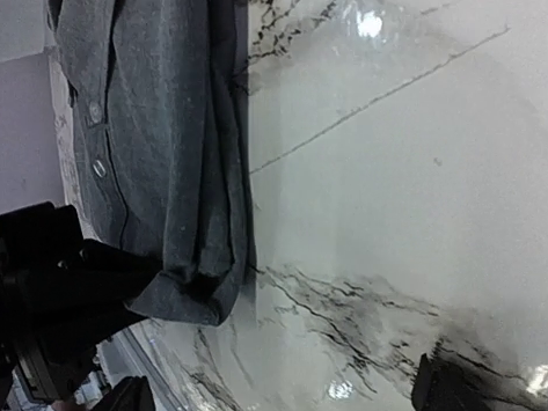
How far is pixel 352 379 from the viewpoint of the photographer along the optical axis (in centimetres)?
12.8

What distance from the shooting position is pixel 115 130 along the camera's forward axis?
181 millimetres

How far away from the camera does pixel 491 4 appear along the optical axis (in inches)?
2.59

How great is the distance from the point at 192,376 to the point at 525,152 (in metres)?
0.27

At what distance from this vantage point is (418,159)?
0.09 meters

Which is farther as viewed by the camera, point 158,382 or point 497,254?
point 158,382

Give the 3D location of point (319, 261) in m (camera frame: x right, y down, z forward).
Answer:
(0.015, 0.018, 0.130)

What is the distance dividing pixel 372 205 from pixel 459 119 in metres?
0.04

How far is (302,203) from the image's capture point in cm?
13.0

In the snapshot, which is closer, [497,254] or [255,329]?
[497,254]

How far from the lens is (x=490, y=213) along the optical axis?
79mm

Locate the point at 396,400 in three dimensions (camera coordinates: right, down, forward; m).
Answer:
(0.039, 0.062, 0.113)

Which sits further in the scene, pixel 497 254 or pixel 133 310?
pixel 133 310

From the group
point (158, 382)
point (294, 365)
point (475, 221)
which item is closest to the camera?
point (475, 221)

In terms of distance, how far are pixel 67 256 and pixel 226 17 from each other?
0.480 ft

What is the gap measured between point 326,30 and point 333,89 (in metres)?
0.02

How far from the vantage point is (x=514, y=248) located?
7.5 cm

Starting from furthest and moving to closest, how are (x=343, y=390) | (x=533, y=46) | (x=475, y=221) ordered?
(x=343, y=390), (x=475, y=221), (x=533, y=46)

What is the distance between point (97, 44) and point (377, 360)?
182 millimetres

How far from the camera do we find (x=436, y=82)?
8.2 centimetres

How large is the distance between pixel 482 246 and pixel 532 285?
15 mm

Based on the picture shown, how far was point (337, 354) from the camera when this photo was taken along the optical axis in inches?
5.22

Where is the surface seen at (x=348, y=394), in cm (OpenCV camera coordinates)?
(2.7, 6.8, 13.2)
